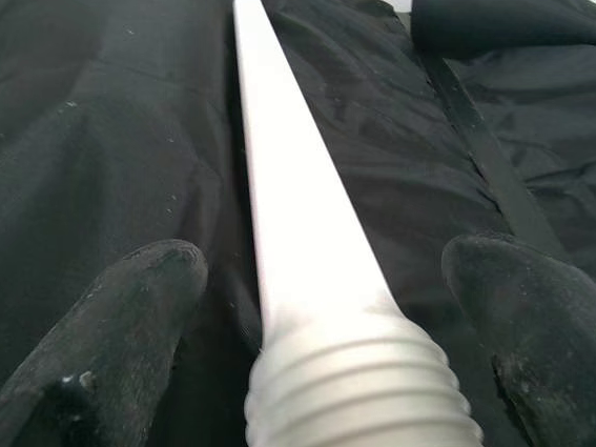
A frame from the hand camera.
What's the depth of the surface at (391, 7) in this frame? A rough figure will do.
=> around 42 centimetres
What's the depth of the surface at (180, 250) in this frame? A rough figure will do.
=> around 9 centimetres
What's the depth of the surface at (61, 137) in this frame? A rough figure will do.
=> around 17 centimetres
What's the depth of the surface at (138, 318) in this frame? A rough figure will do.
=> around 7 centimetres
What's the depth of the surface at (415, 364) in this frame? A rough figure will do.
=> around 8 centimetres
What's the depth of the surface at (528, 287) in this frame? A rough figure will do.
=> around 7 centimetres
Could you work out the distance between the surface at (61, 137) and the surface at (528, 287)? A rough figure will do.
=> around 17 centimetres
How far does the surface at (119, 283) lie from the point of view of this shot? A rough figure will do.
=> around 7 centimetres
